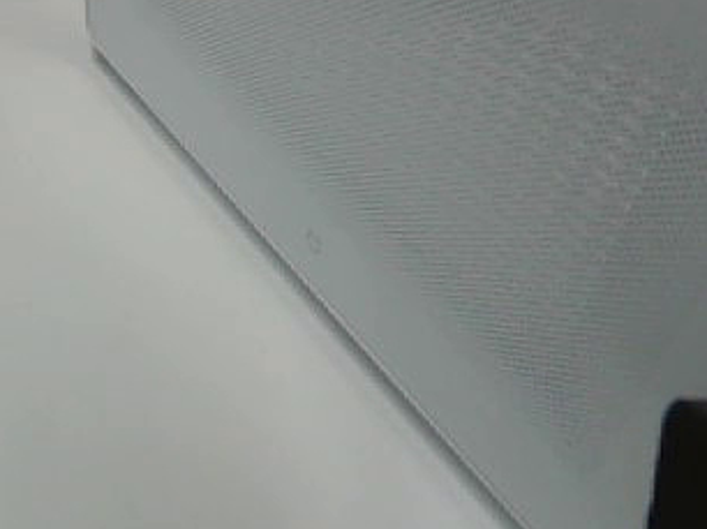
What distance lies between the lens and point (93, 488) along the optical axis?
1.269 ft

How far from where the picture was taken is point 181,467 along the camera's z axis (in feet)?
1.300

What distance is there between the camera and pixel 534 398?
36.1 cm

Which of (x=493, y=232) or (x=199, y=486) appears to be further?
(x=199, y=486)

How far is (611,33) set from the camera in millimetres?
277

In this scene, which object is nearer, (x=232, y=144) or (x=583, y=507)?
(x=583, y=507)

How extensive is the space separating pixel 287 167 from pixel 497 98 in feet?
0.404

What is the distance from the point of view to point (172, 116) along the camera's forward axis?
48.1 centimetres

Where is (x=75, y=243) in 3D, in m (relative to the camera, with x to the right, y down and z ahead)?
(-0.112, -0.008, 0.451)

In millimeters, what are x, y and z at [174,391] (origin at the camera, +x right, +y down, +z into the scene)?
(-65, 46, 414)

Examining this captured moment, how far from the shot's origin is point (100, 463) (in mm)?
393

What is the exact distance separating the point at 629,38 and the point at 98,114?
0.943ft

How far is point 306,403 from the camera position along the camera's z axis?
1.376ft

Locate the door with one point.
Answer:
(495, 130)

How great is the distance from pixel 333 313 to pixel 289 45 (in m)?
0.109

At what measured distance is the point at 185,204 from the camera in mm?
472

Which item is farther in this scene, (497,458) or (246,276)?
(246,276)

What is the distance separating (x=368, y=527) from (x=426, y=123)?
0.140 m
